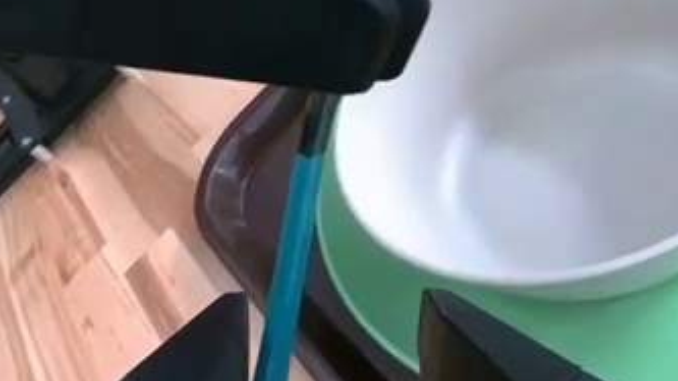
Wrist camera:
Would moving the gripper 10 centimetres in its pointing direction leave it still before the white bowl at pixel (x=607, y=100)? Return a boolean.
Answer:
True
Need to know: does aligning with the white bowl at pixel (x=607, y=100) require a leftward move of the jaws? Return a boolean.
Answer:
False
